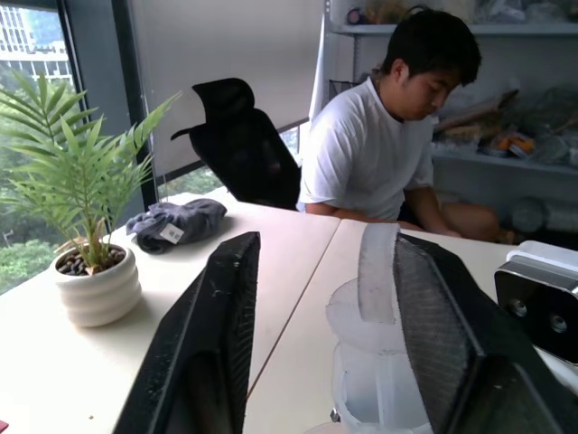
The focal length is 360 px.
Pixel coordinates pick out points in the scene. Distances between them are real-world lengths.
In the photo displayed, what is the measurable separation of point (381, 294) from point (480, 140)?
4.997ft

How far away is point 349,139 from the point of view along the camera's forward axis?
0.90 meters

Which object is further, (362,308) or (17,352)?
(17,352)

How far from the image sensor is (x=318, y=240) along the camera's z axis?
0.64m

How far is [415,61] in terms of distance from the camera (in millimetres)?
866

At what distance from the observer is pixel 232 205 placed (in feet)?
2.53

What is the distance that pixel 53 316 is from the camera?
43.9 cm

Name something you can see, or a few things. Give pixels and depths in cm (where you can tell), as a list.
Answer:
- black chair [237, 135]
- white plunger [376, 271]: 9.5 cm
- person [379, 145]: 96.1 cm

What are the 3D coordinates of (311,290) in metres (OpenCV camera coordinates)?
(0.033, 0.100, 0.507)

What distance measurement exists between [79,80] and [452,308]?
1142 millimetres

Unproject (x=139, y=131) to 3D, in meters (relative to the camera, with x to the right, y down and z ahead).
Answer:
(-0.162, -0.097, 0.383)

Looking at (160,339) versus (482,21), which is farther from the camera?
(482,21)

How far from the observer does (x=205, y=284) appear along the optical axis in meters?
0.07

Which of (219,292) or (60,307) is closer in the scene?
(219,292)

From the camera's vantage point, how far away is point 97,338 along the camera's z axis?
1.347 feet

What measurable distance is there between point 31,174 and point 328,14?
1334 mm

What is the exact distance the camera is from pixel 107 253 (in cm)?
43.5

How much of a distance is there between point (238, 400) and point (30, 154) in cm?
38.6
